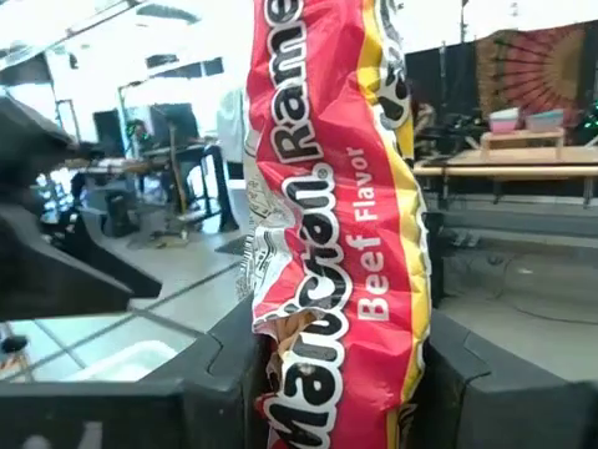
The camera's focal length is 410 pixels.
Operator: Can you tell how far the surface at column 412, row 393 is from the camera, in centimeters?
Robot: 7.0 cm.
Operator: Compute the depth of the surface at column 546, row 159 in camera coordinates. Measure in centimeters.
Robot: 229.1 cm.
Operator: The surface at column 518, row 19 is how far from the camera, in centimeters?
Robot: 354.2 cm.
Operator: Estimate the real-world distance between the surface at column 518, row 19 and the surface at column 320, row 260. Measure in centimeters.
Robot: 434.3 cm.
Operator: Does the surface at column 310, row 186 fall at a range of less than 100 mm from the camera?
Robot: Yes.
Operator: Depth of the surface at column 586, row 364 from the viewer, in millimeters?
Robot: 1890 mm.
